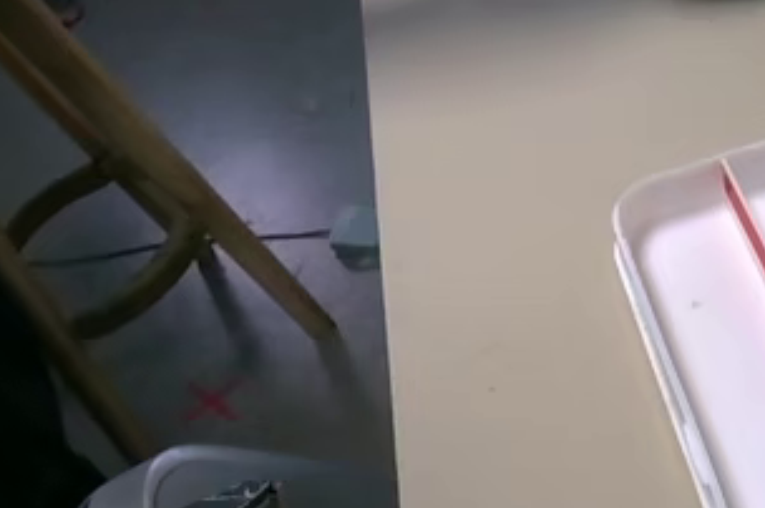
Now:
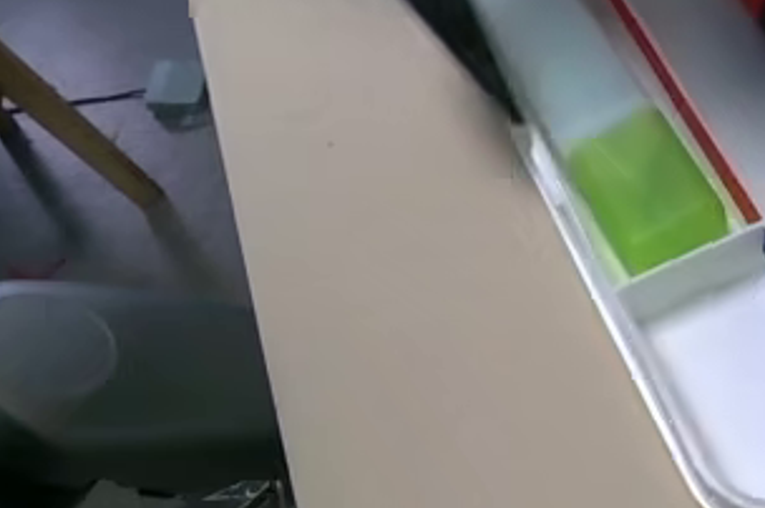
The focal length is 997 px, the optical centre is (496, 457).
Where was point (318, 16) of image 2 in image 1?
[498, 266]
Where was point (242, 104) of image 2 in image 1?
[421, 343]
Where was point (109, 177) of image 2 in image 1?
[288, 310]
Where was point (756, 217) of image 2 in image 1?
out of view
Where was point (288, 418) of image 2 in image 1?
out of view
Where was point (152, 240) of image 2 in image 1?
[319, 370]
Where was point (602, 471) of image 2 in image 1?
out of view
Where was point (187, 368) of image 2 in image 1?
out of view
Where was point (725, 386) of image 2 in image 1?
out of view
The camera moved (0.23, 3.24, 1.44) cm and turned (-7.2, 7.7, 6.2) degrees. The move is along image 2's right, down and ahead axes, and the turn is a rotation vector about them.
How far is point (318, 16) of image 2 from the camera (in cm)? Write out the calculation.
In image 1: (498, 266)
Lens distortion: small
Corrected for the turn = (498, 266) rotated by (7.2, -7.7, -6.2) degrees = (332, 138)
Parallax in y = 138 - 16 = 122 px
Pixels from centre = 138 - 457 = -319 px
Depth = (focal length · move down - pixels from centre · move ahead) / parallax = (997 · 3.24 - (-319) · 1.44) / 122 = (3230.28 - (-459.36)) / 122 = 3689.64 / 122 = 30.2 cm
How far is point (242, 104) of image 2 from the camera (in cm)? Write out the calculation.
In image 1: (421, 343)
Lens distortion: small
Corrected for the turn = (421, 343) rotated by (7.2, -7.7, -6.2) degrees = (261, 227)
Parallax in y = 227 - 104 = 123 px
Pixels from centre = 227 - 457 = -230 px
Depth = (focal length · move down - pixels from centre · move ahead) / parallax = (997 · 3.24 - (-230) · 1.44) / 123 = (3230.28 - (-331.2)) / 123 = 3561.48 / 123 = 29.0 cm
